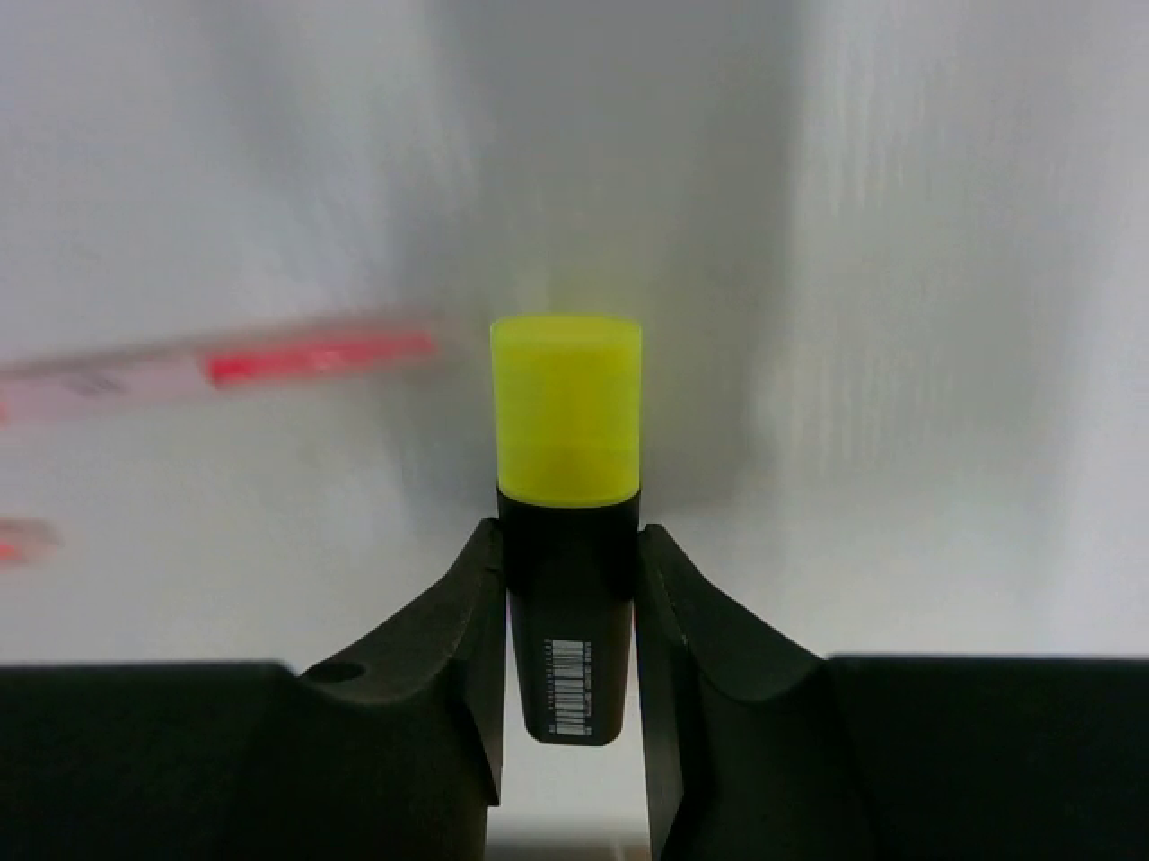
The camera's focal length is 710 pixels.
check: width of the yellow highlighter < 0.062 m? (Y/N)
Y
